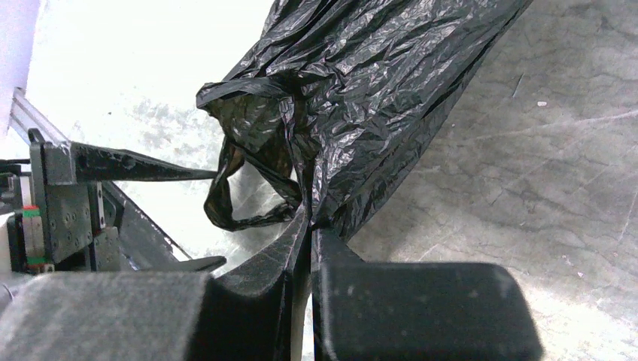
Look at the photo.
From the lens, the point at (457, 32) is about 13.4 cm away.
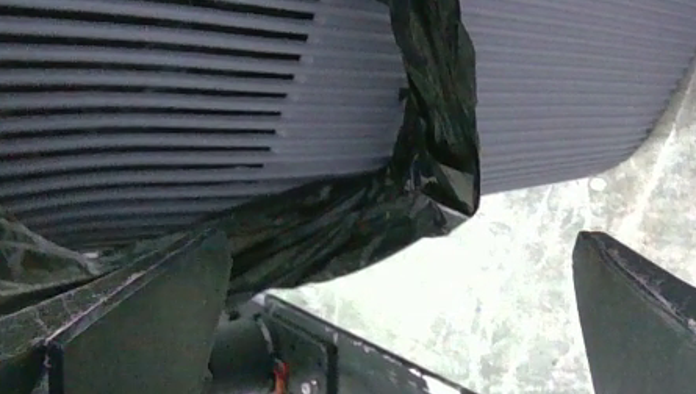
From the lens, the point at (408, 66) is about 15.2 cm away.
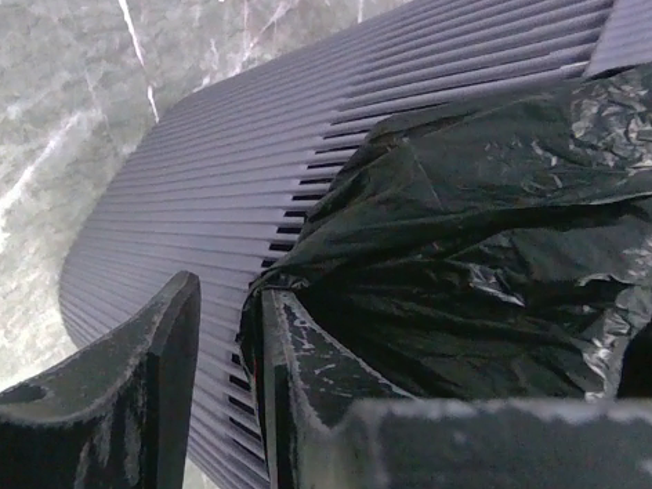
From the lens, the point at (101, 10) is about 32.6 cm away.
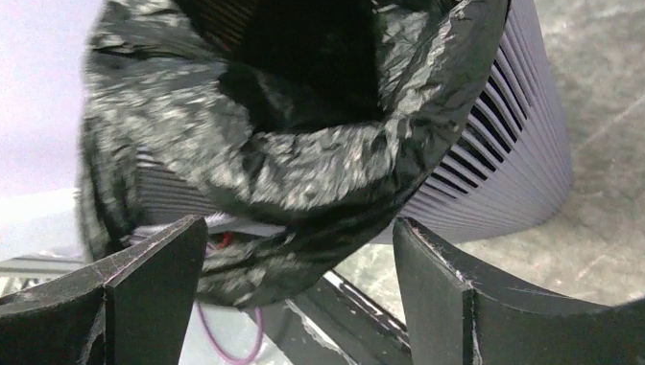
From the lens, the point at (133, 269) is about 9.2 cm away.
